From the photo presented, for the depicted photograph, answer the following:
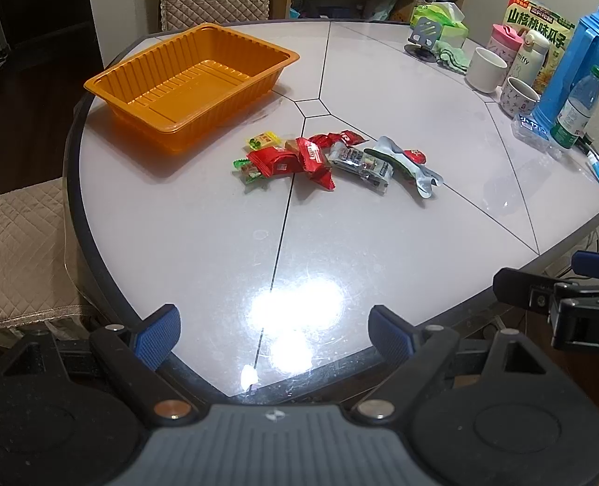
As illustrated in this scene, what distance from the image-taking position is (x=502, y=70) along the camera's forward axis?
60.9cm

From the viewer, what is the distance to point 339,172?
1.498ft

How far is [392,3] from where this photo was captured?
1.27 meters

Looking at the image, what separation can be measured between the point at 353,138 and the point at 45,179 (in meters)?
1.46

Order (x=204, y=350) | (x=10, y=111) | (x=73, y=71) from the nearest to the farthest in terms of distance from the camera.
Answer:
(x=204, y=350) < (x=10, y=111) < (x=73, y=71)

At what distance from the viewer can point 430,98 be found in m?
0.61

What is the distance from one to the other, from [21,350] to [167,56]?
571mm

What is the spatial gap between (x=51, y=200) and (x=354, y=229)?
2.568 feet

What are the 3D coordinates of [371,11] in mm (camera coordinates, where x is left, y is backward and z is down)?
(-364, -1359, -1086)

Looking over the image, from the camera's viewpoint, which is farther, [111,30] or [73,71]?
[73,71]

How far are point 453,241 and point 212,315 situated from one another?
31.0cm

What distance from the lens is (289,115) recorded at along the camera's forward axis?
51.1cm

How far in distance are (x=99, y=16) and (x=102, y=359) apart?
1.67m

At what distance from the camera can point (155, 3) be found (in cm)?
116.5

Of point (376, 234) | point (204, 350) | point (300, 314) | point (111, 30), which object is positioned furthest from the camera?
point (111, 30)

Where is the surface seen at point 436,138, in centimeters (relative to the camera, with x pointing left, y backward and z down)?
(-23.3, -53.7, -17.3)

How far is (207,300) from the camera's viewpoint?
33.8cm

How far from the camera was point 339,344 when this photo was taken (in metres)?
0.33

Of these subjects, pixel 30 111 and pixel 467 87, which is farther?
pixel 30 111

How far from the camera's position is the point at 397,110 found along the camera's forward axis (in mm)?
565

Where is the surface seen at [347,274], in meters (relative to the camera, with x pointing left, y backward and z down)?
(-0.052, -0.377, 0.035)

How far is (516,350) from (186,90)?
0.57 metres

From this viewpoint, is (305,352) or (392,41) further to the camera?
(392,41)
